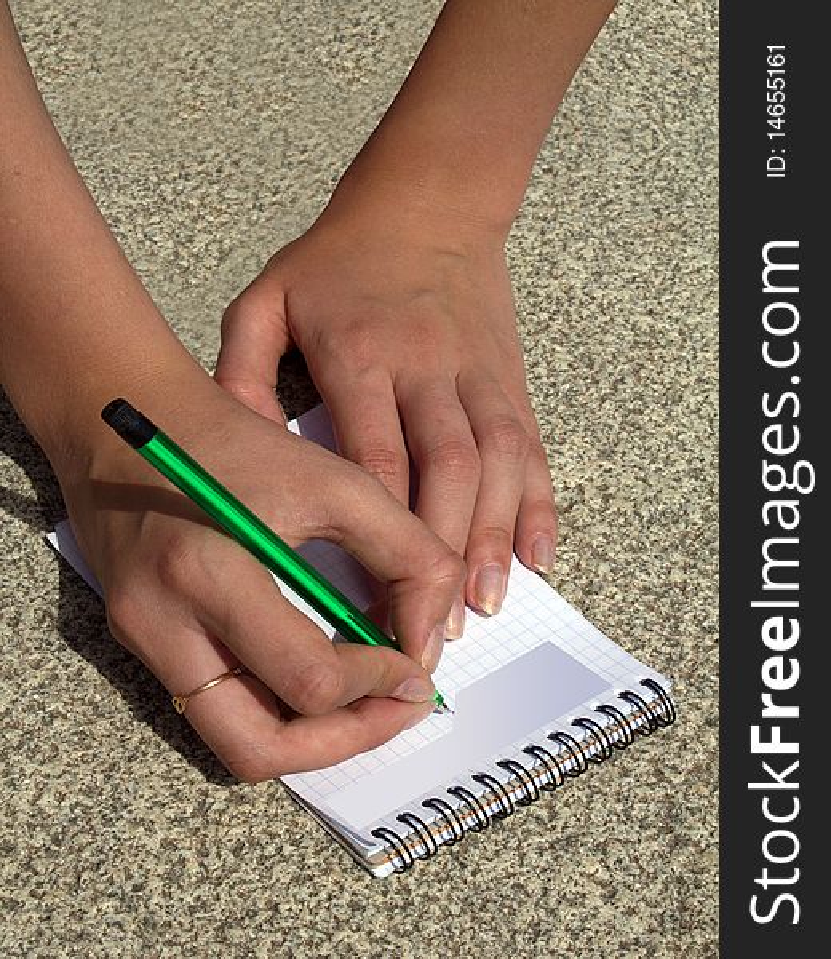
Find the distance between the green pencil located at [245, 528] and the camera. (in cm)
about 69.8 cm
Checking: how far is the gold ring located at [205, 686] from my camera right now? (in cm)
about 71.5 cm
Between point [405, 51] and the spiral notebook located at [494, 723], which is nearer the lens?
the spiral notebook located at [494, 723]
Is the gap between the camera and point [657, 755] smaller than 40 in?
yes
